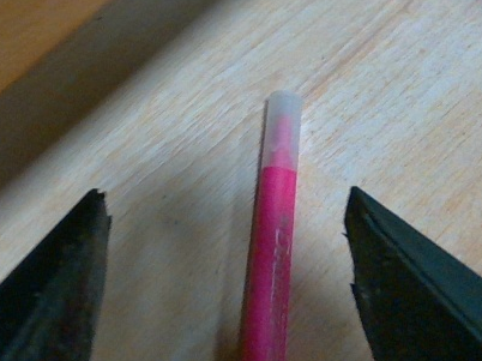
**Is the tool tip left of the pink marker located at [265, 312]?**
yes

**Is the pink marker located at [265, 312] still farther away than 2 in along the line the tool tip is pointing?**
no

